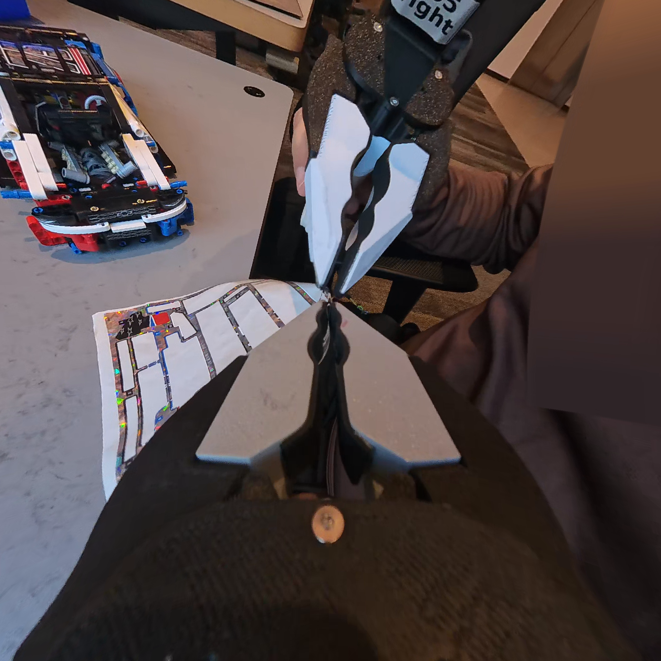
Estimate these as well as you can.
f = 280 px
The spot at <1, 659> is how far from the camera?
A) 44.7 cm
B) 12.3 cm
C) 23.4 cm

B

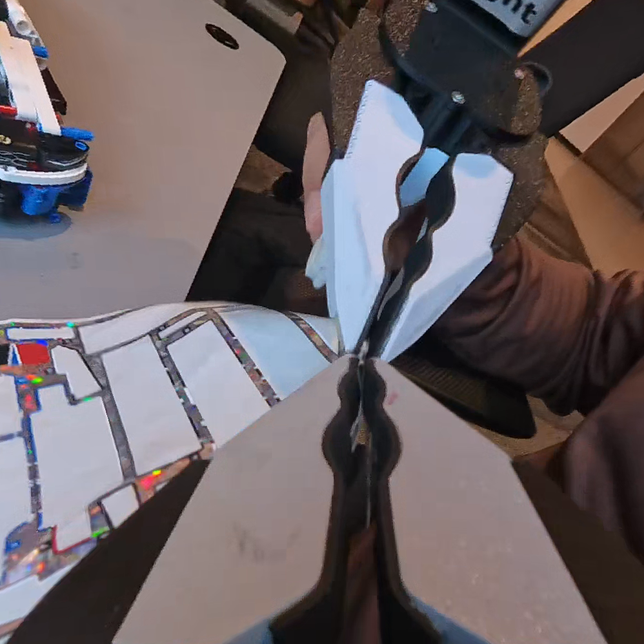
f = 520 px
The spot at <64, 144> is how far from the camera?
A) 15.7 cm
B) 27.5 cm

B

